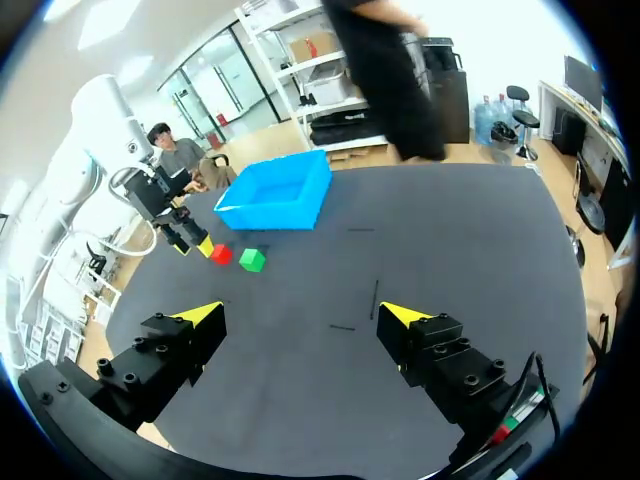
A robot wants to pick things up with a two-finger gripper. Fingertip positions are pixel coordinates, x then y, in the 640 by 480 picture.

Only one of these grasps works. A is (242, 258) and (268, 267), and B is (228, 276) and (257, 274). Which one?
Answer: A

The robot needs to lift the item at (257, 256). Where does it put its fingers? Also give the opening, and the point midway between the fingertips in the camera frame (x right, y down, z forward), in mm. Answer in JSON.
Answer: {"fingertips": [[244, 281], [263, 245]], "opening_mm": 80, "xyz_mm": [-99, 55, 378]}

